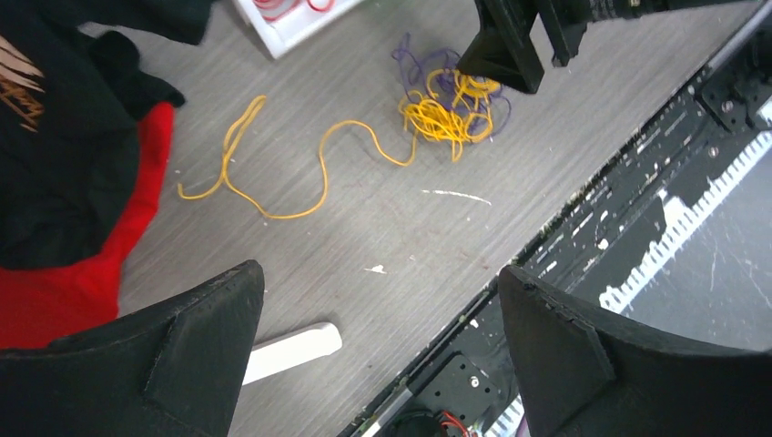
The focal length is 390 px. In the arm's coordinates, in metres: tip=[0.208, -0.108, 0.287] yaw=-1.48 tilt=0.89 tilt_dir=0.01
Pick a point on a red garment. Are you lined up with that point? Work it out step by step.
Red garment: pixel (57, 300)
Spot straight below the gripper: (355, 242)
Gap right in the image: about -0.254 m
Gap up in the image: about -0.047 m
Image right, in the arm's axes = (cos(yaw), sin(yaw)) = (cos(-1.48), sin(-1.48)) = (0.091, -0.996)
Image up, in the arm's axes = (-sin(yaw), cos(yaw)) = (0.996, 0.091)
Move = gap right * image right + gap up * image up = -0.254 * (0.091, -0.996) + (-0.047) * (0.996, 0.091) = (-0.070, 0.249) m
Goal = tip + move = (0.208, -0.108) + (-0.070, 0.249) = (0.138, 0.141) m
Distance to move = sqrt((-0.070)^2 + 0.249^2) = 0.259 m
Lined up (within 0.02 m)? 0.259 >= 0.02, so no
